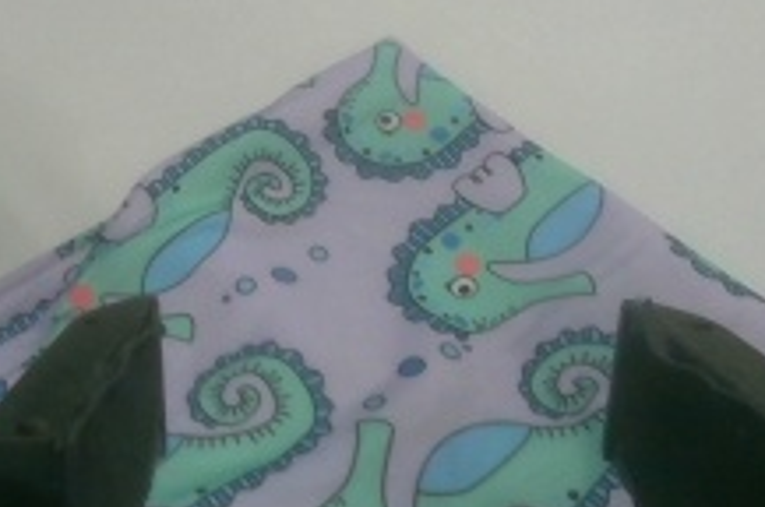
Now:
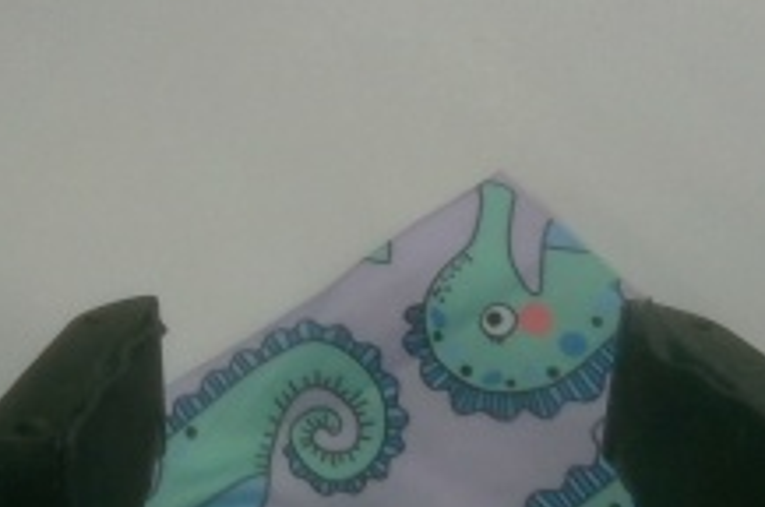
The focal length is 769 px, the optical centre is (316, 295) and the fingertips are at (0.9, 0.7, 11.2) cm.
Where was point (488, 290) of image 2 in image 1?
[381, 102]
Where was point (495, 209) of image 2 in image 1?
[386, 57]
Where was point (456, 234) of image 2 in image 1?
[359, 70]
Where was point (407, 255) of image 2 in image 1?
[325, 82]
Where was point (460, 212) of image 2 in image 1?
[362, 59]
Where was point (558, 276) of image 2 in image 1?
[429, 93]
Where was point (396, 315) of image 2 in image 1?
[318, 116]
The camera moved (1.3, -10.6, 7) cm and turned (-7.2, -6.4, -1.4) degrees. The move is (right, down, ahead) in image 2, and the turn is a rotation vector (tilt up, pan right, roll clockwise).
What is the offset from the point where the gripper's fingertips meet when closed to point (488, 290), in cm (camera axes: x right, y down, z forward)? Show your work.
Same point in image 1: (381, 102)
Lens distortion: small
Corrected for the turn = (381, 102) rotated by (7.2, 6.4, 1.4) degrees = (480, -6)
Disparity in y = -6 - 290 = -296 px
Pixels from centre = -6 - 295 = -301 px
Depth = (focal length × move down - pixels from centre × move ahead) / disparity = (769 × (-10.6) - (-301) × 7) / (-296) = (-8151.4 - (-2107)) / (-296) = -6044.4 / (-296) = 20.4 cm
Right of the camera = (x - centre x) × depth / focal length = (488 - 316) × 20.4 / 769 = 4.6 cm
Down from the camera = (y - centre y) × depth / focal length = (290 - 295) × 20.4 / 769 = -0.1 cm
From the fingertips = (right, down, depth) - fingertips = (4.6, -0.1, 20.4) - (0.9, 0.7, 11.2) = (3.7, -0.8, 9.2) cm
Between the fingers? no
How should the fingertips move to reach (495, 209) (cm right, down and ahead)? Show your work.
Same point in image 1: (386, 57)
Lens distortion: small
Corrected for the turn = (386, 57) rotated by (7.2, 6.4, 1.4) degrees = (487, -56)
Disparity in y = -56 - 209 = -265 px
Pixels from centre = -56 - 295 = -351 px
Depth = (focal length × move down - pixels from centre × move ahead) / disparity = (769 × (-10.6) - (-351) × 7) / (-265) = (-8151.4 - (-2457)) / (-265) = -5694.4 / (-265) = 21.5 cm
Right of the camera = (x - centre x) × depth / focal length = (495 - 316) × 21.5 / 769 = 5.0 cm
Down from the camera = (y - centre y) × depth / focal length = (209 - 295) × 21.5 / 769 = -2.4 cm
From the fingertips = (right, down, depth) - fingertips = (5.0, -2.4, 21.5) - (0.9, 0.7, 11.2) = (4.1, -3.1, 10.3) cm
Between the fingers? no
